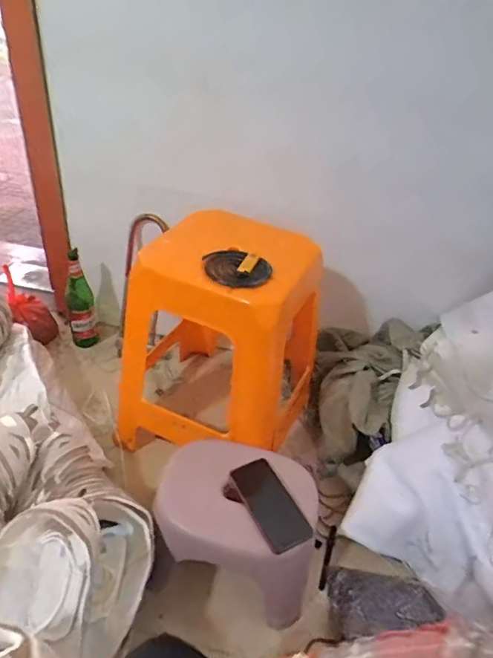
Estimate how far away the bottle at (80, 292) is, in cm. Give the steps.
Edge pixels: (72, 249), (87, 348)
Physical span ≈ 27.0 cm
Span in pixels = √((87 - 72)² + (348 - 249)²) = 100 px
Focal length ≈ 480 px
Depth = focal length × physical span / span in pixels = 480 × 27.0 / 100 = 129.6 cm
